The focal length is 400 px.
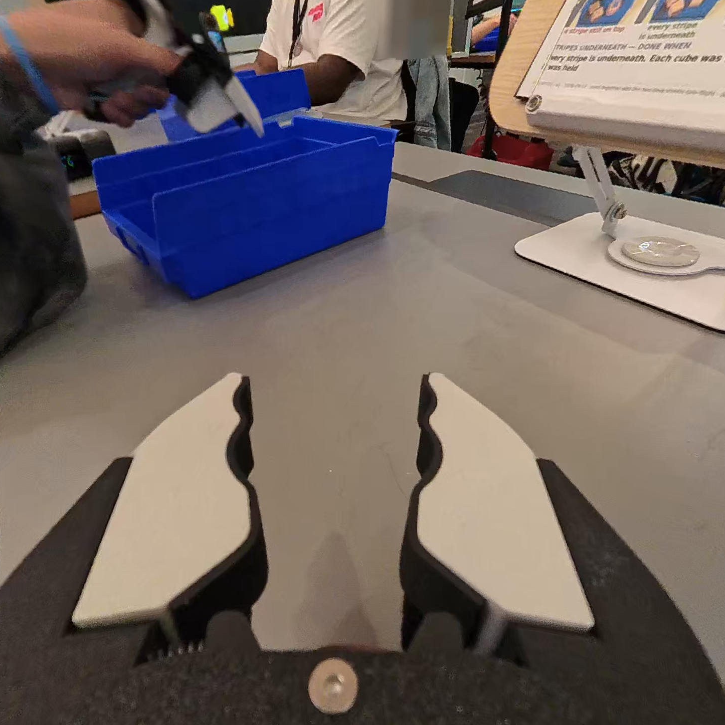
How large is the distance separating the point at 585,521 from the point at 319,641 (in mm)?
139

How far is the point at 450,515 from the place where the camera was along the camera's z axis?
2.96 inches

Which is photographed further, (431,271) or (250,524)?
(431,271)

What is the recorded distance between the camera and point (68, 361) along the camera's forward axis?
0.335 metres

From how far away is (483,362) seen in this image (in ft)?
1.025

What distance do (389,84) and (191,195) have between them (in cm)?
120.4

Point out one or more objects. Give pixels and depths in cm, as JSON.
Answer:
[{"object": "instruction sheet", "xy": [691, 29], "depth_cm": 30.4}, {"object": "bin", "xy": [274, 227], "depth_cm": 43.1}, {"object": "grey table", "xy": [430, 331], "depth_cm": 34.8}, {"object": "white shirt", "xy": [342, 40], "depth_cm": 116.0}, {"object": "white stand", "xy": [670, 263], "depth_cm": 39.8}]

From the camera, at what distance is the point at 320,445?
0.251 meters

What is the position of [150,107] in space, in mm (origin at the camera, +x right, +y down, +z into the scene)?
(-204, -237, 401)

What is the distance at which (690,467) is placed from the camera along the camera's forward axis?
0.230 metres

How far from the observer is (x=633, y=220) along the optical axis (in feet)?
1.645

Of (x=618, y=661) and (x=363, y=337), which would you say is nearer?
(x=618, y=661)

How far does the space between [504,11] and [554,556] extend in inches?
55.55

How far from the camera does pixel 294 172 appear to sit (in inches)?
16.28

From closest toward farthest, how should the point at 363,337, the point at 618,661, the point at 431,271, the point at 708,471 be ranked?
the point at 618,661
the point at 708,471
the point at 363,337
the point at 431,271

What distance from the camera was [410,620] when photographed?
0.167m

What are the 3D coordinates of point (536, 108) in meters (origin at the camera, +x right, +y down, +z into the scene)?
(0.137, -0.198, 0.359)

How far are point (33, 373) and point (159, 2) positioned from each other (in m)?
0.320
